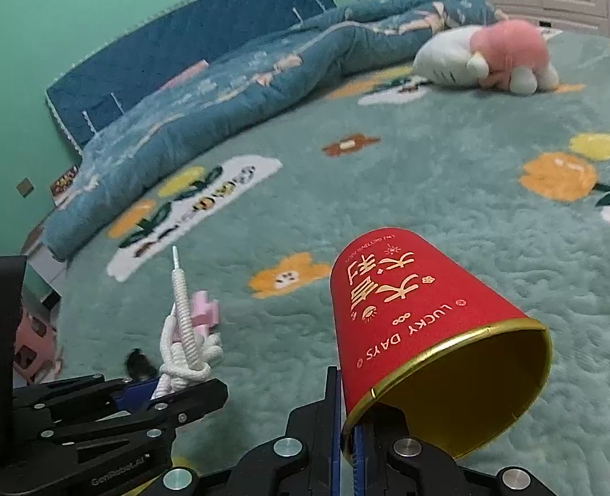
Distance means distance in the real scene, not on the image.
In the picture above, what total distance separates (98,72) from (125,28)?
0.299 meters

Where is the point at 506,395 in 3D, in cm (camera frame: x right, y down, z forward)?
(7.8, 5.6, 11.2)

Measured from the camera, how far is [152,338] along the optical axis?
1.148 feet

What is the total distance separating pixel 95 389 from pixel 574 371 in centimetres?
29.5

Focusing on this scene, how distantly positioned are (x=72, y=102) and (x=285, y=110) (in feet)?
4.705

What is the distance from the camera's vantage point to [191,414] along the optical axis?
0.542ft

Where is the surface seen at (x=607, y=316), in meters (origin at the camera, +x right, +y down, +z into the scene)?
(0.205, 0.040, 0.171)

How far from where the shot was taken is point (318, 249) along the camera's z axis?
0.358m

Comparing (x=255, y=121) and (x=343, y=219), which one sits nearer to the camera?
(x=343, y=219)

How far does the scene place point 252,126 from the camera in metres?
0.806

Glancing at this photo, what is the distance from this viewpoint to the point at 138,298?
423mm

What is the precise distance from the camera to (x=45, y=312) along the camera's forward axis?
5.548 ft

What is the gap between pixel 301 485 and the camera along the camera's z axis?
67 mm

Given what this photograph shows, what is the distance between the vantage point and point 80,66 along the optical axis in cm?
141.7

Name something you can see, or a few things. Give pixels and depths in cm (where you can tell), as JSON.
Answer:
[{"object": "rope", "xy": [181, 337]}, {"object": "red paper cup", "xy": [415, 325], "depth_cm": 9.0}]

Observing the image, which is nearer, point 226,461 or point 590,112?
point 226,461

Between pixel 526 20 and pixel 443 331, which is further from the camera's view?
pixel 526 20

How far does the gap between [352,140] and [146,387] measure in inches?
18.35
